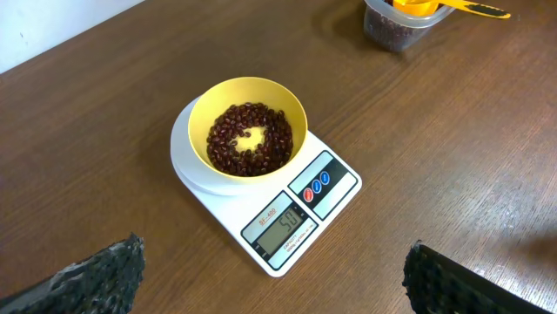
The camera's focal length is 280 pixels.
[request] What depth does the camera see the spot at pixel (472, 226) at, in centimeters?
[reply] 33.1
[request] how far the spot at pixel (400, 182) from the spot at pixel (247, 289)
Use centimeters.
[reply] 22.1
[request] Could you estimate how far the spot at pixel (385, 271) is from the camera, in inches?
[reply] 12.0
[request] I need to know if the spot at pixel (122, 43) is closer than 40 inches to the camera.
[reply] yes
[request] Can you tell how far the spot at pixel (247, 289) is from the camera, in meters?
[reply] 0.295
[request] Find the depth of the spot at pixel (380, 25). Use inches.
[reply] 16.3
